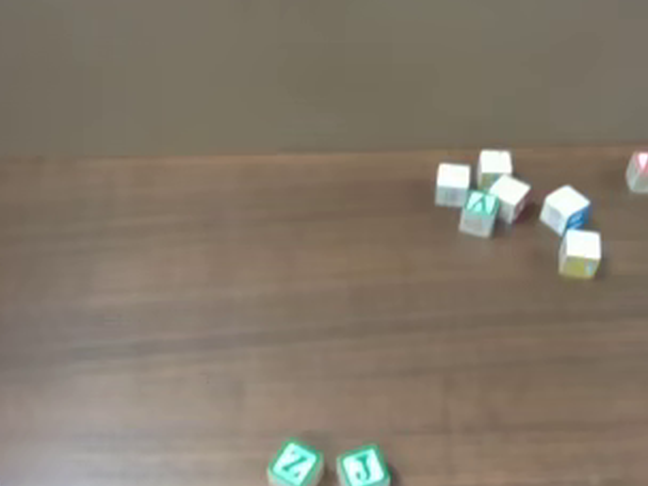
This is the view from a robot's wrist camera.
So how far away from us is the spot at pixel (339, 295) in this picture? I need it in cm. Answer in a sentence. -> From the lens, the spot at pixel (339, 295) is about 62.1cm away.
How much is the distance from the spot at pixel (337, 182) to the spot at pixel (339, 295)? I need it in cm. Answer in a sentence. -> A straight line from the spot at pixel (337, 182) to the spot at pixel (339, 295) would be 14.5cm long.
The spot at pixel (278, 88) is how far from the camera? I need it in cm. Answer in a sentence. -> The camera is separated from the spot at pixel (278, 88) by 70.2cm.
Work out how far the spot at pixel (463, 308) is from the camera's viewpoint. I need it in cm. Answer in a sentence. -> The camera sees the spot at pixel (463, 308) at a depth of 60.3cm.
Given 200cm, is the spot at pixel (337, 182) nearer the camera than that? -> Yes.
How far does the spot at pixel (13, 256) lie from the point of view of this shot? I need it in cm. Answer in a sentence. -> The camera sees the spot at pixel (13, 256) at a depth of 67.1cm.
